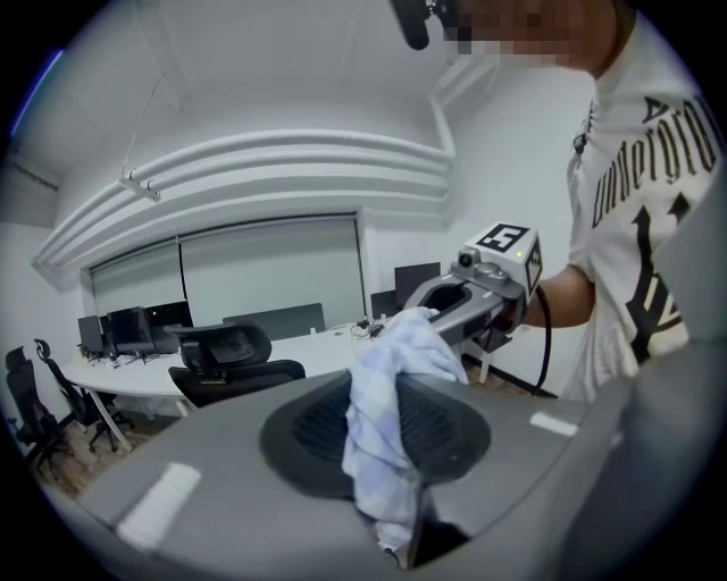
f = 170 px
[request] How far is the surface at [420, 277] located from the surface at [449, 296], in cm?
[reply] approx. 135.3 centimetres
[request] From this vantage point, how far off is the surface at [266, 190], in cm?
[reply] approx. 117.4 centimetres
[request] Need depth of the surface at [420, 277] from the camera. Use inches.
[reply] approx. 58.9 inches
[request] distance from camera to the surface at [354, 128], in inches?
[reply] approx. 50.8 inches
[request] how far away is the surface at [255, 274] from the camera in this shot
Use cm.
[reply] approx. 142.0 centimetres
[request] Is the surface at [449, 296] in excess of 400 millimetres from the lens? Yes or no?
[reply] no
